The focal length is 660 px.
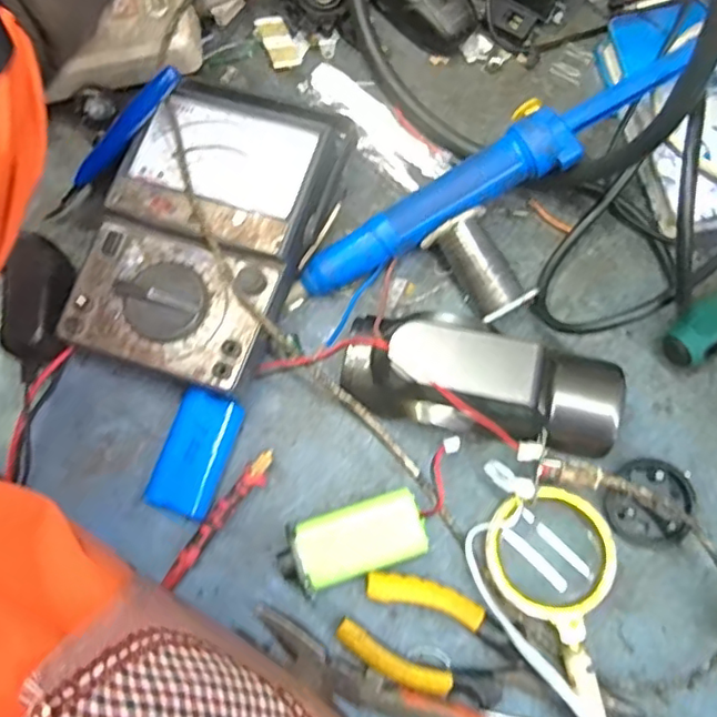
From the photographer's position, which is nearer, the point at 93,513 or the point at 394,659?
the point at 394,659

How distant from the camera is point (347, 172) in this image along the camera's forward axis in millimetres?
430

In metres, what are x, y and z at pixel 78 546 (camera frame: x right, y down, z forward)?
(-0.107, 0.072, 0.255)

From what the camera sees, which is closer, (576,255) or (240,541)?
(240,541)

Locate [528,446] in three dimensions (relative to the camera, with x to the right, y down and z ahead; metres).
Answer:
(0.089, 0.046, 0.346)

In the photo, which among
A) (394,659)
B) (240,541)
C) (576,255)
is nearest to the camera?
(394,659)

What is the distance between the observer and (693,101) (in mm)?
307

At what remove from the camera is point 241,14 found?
46.0cm

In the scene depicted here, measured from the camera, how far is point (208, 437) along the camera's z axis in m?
0.38

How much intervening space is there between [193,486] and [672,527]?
0.26 metres

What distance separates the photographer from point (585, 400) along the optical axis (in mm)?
363

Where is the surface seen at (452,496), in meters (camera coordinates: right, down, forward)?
(0.054, 0.080, 0.384)

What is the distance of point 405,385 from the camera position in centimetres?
36.5

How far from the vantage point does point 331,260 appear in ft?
1.29

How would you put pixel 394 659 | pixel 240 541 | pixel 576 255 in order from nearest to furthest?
pixel 394 659
pixel 240 541
pixel 576 255

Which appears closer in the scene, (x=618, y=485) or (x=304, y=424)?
(x=618, y=485)

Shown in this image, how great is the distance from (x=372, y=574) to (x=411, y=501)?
44 millimetres

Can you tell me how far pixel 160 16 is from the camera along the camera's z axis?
1.333 ft

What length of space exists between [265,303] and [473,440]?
143 millimetres

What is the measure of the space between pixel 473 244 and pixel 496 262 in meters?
0.02

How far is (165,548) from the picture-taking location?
0.38 metres

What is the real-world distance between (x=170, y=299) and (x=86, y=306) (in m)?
0.05

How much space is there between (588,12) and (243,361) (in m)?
0.34
